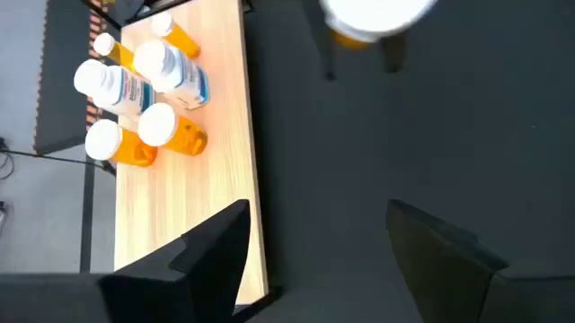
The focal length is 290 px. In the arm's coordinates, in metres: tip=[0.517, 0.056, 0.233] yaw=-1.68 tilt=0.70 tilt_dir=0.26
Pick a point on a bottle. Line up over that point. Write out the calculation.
Bottle: pixel (176, 76)
Spot straight below the gripper: (360, 239)
Gap right in the image ≈ -0.170 m
Gap up in the image ≈ 0.165 m
Image right, in the arm's axes = (cos(yaw), sin(yaw)) = (cos(-1.68), sin(-1.68)) = (-0.109, -0.994)
Image up, in the arm's axes = (-sin(yaw), cos(yaw)) = (0.994, -0.109)
Move = gap right × image right + gap up × image up = -0.170 × (-0.109, -0.994) + 0.165 × (0.994, -0.109) = (0.183, 0.151) m
Goal = tip + move = (0.517, 0.056) + (0.183, 0.151) = (0.700, 0.207) m
Length of the move = √(0.183² + 0.151²) = 0.237 m
Lined up already (within 0.02 m)? 0.237 ≥ 0.02, so no
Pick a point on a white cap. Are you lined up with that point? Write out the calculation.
White cap: pixel (104, 133)
Spot straight below the gripper: (360, 239)
Gap right in the image ≈ -0.256 m
Gap up in the image ≈ 0.112 m
Image right, in the arm's axes = (cos(yaw), sin(yaw)) = (cos(-1.68), sin(-1.68)) = (-0.109, -0.994)
Image up, in the arm's axes = (-sin(yaw), cos(yaw)) = (0.994, -0.109)
Move = gap right × image right + gap up × image up = -0.256 × (-0.109, -0.994) + 0.112 × (0.994, -0.109) = (0.139, 0.242) m
Goal = tip + move = (0.517, 0.056) + (0.139, 0.242) = (0.656, 0.298) m
Length of the move = √(0.139² + 0.242²) = 0.279 m
Lined up (within 0.02 m)? 0.279 ≥ 0.02, so no
